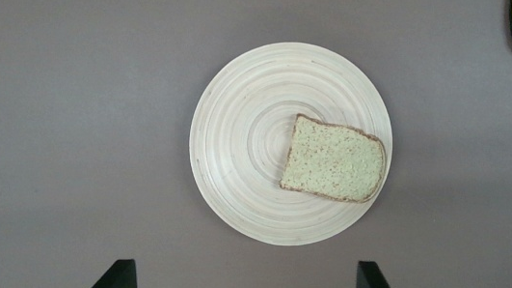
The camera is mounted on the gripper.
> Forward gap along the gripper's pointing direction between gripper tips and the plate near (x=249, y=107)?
42.0 cm
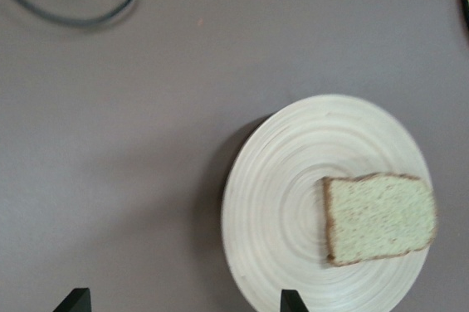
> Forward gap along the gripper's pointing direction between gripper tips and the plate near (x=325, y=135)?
25.8 cm
